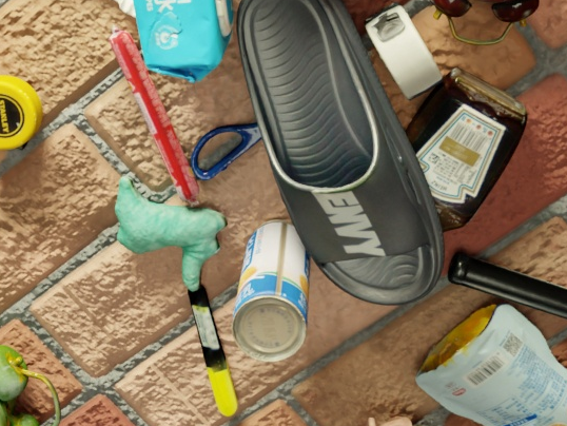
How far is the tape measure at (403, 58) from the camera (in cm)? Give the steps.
Edge pixels: (380, 13), (426, 91)
Physical span across the line of sight: about 6.7 cm
Span in pixels = sqrt((426 - 380)^2 + (91 - 13)^2) = 91 px
Focal length: about 970 px
Distance = focal length * physical span / span in pixels = 970 * 6.7 / 91 = 71.4 cm
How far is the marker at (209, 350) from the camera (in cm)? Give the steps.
Edge pixels: (196, 290), (230, 416)
Physical span across the line of sight: about 11.2 cm
Span in pixels = sqrt((230 - 196)^2 + (416 - 290)^2) = 131 px
Distance = focal length * physical span / span in pixels = 970 * 11.2 / 131 = 82.9 cm
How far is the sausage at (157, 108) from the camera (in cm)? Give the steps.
Edge pixels: (115, 28), (195, 205)
Physical span across the line of sight: about 15.1 cm
Span in pixels = sqrt((195 - 115)^2 + (205 - 28)^2) = 194 px
Distance = focal length * physical span / span in pixels = 970 * 15.1 / 194 = 75.5 cm
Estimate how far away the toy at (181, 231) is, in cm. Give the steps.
Edge pixels: (114, 207), (219, 248)
Physical span across the line of sight: about 9.1 cm
Span in pixels = sqrt((219 - 114)^2 + (248 - 207)^2) = 113 px
Distance = focal length * physical span / span in pixels = 970 * 9.1 / 113 = 78.1 cm
